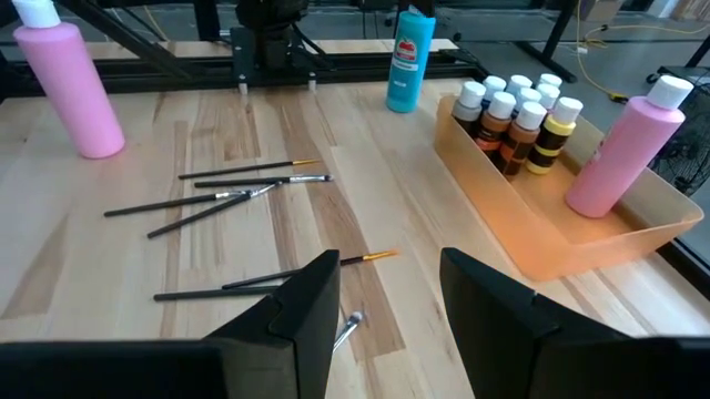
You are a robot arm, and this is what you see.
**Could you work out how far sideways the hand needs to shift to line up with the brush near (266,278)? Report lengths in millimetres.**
left: 97

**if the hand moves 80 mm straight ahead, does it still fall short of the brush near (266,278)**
yes

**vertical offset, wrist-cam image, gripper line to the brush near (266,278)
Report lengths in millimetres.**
down: 124

